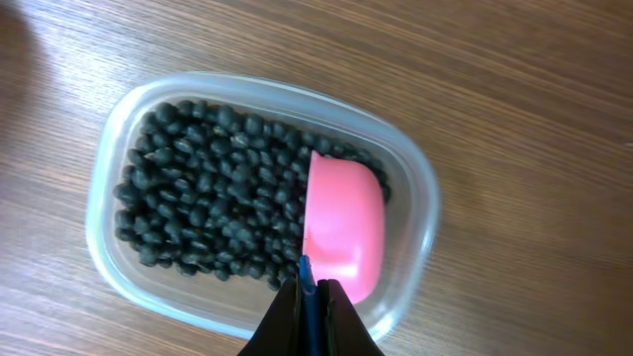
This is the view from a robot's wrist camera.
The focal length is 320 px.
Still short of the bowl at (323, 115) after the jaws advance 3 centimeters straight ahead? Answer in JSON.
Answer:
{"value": true}
